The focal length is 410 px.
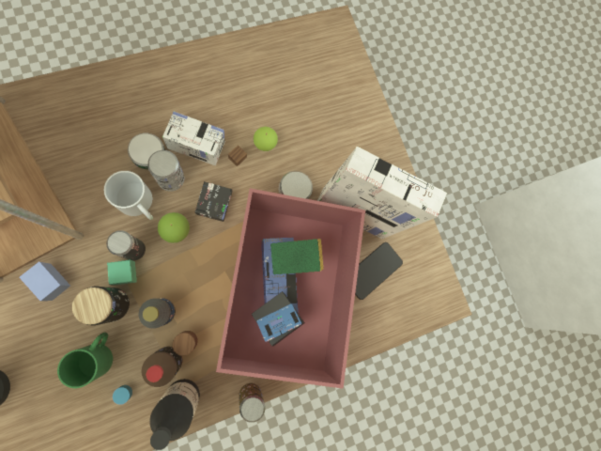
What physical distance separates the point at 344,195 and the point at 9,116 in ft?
2.704

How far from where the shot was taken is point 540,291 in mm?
1693

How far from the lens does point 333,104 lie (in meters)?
1.138

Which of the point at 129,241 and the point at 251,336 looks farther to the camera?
the point at 251,336

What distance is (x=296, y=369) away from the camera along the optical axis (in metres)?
0.952

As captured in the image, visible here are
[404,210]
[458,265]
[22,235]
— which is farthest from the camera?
[458,265]

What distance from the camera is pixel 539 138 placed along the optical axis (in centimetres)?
204.0

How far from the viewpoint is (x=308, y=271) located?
90.4 centimetres

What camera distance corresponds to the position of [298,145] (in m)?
1.101

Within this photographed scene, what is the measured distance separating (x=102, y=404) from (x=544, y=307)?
1647 mm

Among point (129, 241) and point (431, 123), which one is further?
point (431, 123)

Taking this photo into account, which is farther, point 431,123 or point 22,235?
point 431,123

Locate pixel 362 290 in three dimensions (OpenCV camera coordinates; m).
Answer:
(0.157, 0.167, 1.053)

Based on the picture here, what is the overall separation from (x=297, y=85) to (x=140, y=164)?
0.467 meters

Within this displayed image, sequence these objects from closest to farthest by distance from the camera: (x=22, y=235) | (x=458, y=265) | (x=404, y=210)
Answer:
(x=404, y=210) < (x=22, y=235) < (x=458, y=265)

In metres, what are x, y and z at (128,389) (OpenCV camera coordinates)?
(-0.384, 0.365, 0.917)

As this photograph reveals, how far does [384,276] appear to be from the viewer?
42.05 inches

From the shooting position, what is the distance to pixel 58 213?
964mm

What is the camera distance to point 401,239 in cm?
110.2

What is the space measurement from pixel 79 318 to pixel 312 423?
1.139 meters

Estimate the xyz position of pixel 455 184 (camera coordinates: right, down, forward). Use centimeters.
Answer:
(72.7, -19.1, 192.6)

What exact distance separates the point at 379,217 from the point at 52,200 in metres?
0.766

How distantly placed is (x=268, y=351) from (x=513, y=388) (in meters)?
1.355
